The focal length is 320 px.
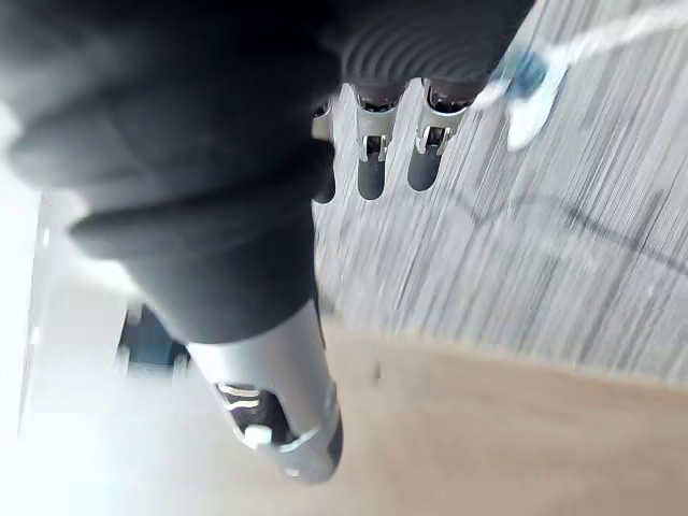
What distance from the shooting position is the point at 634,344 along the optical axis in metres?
0.666

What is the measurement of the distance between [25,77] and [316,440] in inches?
3.41

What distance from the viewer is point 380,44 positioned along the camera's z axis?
62 millimetres

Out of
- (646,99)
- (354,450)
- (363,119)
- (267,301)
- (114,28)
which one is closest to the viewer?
(114,28)

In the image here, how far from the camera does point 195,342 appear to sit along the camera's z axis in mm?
65

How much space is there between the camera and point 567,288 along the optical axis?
0.687m

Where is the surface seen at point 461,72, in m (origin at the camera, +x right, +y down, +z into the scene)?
(0.029, -0.045, 0.075)

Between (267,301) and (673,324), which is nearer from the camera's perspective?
(267,301)

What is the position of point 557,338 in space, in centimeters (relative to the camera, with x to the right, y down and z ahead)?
(48.9, 15.4, 71.4)

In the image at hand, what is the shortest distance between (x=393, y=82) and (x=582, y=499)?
481 mm

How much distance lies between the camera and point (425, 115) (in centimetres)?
13.7

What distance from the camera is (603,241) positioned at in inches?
25.80

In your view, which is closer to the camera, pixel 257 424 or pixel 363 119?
pixel 257 424

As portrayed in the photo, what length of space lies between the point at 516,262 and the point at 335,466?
72.6 cm

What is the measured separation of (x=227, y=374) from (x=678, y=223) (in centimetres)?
90.5

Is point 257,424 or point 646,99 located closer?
point 257,424

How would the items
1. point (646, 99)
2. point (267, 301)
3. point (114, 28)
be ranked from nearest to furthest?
point (114, 28) → point (267, 301) → point (646, 99)

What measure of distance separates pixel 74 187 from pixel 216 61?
2.8 centimetres

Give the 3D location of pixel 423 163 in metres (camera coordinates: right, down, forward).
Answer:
(0.046, -0.055, 0.171)

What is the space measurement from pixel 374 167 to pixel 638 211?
747 millimetres

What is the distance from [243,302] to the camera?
0.059m

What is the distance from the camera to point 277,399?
0.073 m

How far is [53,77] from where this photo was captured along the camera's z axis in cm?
4.0
